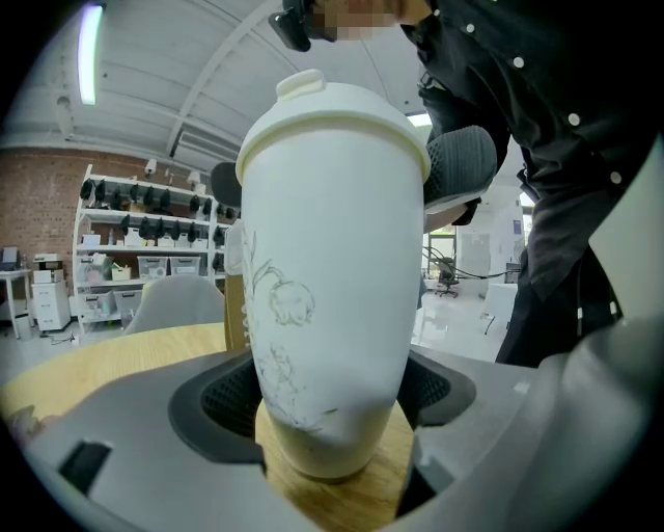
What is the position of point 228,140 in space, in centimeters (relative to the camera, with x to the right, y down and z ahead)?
(-165.4, -199.0, 185.1)

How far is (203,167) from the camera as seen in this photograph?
7.132ft

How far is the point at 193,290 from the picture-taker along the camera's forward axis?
0.508m

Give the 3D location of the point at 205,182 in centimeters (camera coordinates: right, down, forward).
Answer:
(-243.3, -160.3, 234.4)

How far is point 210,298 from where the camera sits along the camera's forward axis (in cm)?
53.7

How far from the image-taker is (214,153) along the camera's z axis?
1.886 m

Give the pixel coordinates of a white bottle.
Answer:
(332, 282)

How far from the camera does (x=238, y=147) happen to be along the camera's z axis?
205.7 cm

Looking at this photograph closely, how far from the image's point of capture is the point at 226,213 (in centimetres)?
232.5

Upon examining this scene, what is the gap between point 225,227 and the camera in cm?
233.9

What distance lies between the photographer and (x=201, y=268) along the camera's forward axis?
205.8 centimetres
